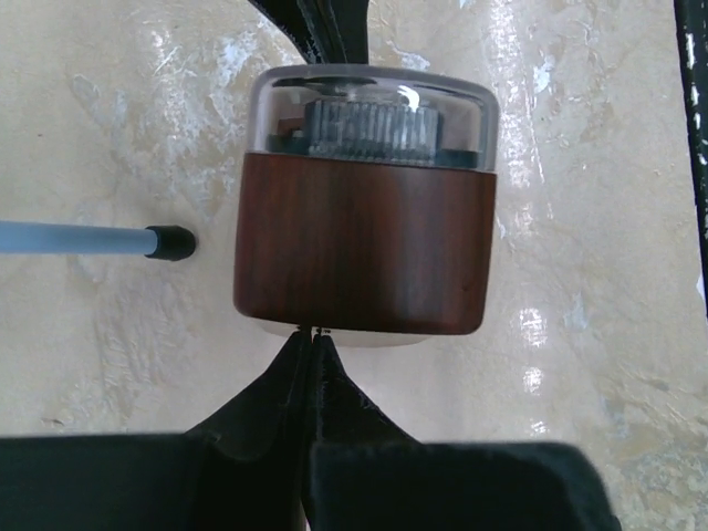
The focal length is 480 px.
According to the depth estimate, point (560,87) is 10.3 in from the camera.
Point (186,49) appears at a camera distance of 10.5 in.
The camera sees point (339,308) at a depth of 2.9 in.
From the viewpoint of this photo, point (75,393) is 10.8 in away.
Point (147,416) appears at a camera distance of 10.8 in.
